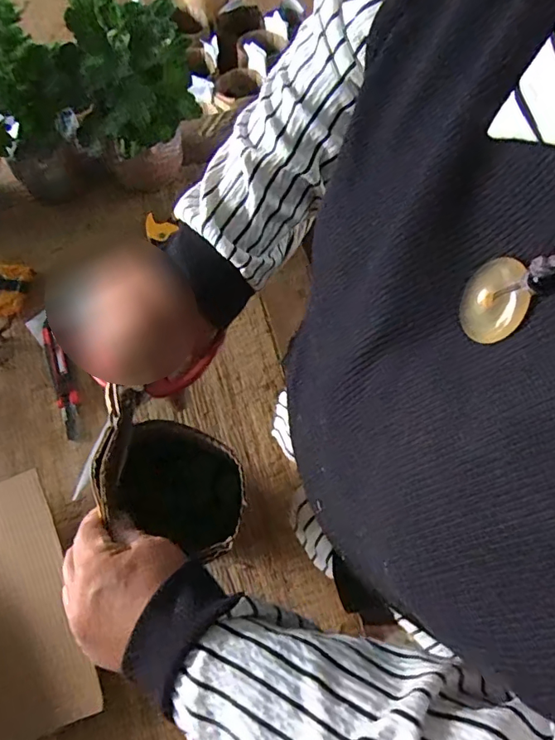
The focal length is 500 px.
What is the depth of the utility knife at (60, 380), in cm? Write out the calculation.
Edges: (46, 320), (77, 440)
Physical span parallel to the image plane: about 17.7 cm
Span in the image = sqrt((77 - 46)^2 + (440 - 320)^2) = 124 px
Depth = focal length * physical span / span in the image = 500 * 17.7 / 124 = 71.4 cm
